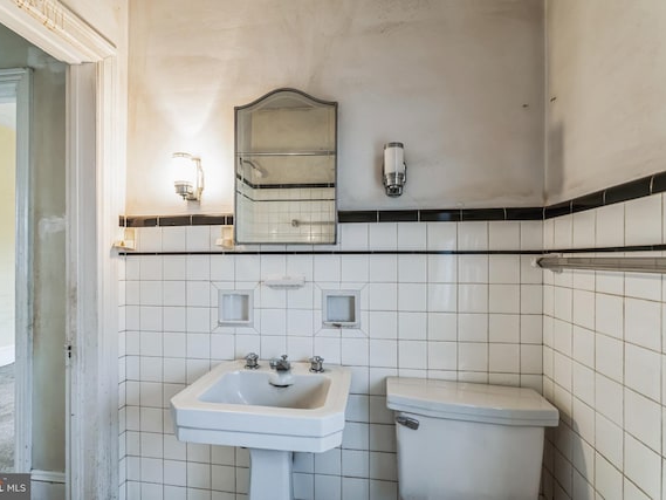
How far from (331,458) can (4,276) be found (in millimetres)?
4035

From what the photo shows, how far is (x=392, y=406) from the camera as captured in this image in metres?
1.14

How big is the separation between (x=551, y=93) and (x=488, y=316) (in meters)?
0.89

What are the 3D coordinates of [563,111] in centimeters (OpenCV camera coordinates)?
(83, -50, 118)

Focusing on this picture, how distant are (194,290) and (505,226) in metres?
1.34

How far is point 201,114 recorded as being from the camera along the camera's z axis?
1440 mm

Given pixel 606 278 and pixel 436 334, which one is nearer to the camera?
pixel 606 278

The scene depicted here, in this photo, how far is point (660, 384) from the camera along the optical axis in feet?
2.52

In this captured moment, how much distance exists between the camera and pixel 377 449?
132 centimetres

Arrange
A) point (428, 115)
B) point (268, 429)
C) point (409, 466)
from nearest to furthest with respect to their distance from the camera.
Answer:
point (268, 429) < point (409, 466) < point (428, 115)

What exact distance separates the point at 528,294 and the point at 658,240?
55cm

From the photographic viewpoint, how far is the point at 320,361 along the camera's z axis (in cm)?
129

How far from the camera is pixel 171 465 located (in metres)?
1.42

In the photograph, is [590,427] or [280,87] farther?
[280,87]

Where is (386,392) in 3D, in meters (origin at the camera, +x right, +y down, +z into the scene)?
(0.20, 0.53, 1.20)

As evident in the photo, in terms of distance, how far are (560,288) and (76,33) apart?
2.05 m

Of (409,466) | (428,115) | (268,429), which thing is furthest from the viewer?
(428,115)

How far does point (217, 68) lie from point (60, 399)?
168 centimetres

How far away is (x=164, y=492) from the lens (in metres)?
1.42

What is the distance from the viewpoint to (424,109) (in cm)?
134

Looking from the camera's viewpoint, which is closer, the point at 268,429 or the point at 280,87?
the point at 268,429

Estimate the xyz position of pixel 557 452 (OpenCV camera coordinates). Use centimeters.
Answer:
(82, 74, 120)

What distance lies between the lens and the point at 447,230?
1.32 metres
